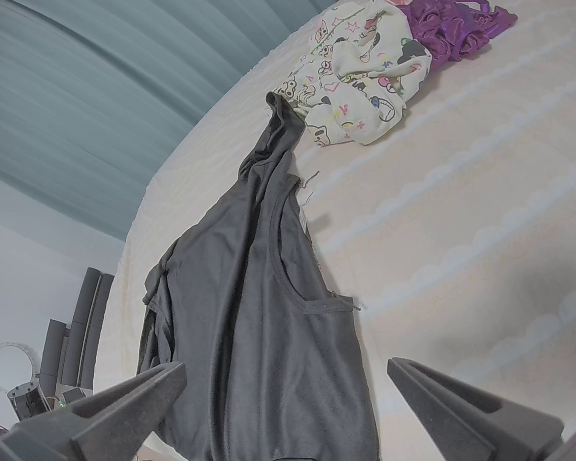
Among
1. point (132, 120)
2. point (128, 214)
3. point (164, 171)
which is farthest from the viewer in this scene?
point (128, 214)

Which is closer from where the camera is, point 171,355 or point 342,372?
point 342,372

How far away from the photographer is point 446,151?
0.617 ft

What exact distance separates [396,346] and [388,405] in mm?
45

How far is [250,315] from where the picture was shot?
0.800ft

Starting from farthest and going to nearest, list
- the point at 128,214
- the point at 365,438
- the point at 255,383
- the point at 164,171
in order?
the point at 128,214
the point at 164,171
the point at 255,383
the point at 365,438

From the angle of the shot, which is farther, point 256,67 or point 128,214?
point 128,214

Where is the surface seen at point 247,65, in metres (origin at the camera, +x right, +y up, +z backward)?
(-0.253, 1.074, -1.249)

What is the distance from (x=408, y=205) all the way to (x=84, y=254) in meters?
2.77

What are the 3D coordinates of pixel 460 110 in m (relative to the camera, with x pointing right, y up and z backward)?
(0.190, 0.137, -0.193)

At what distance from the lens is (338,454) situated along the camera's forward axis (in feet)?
0.38

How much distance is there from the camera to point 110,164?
1548 mm

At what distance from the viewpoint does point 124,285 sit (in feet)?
2.29

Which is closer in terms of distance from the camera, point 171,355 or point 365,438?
point 365,438

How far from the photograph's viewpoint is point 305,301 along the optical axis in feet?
0.68

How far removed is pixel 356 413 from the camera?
0.420 feet

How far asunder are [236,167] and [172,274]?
0.27 meters

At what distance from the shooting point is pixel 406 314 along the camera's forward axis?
0.498 ft

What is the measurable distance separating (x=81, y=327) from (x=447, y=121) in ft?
8.75

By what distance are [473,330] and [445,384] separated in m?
0.10

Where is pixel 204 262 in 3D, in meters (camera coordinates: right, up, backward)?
(-0.146, -0.054, -0.366)

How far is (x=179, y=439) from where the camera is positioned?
8.27 inches

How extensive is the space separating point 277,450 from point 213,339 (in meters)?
0.15
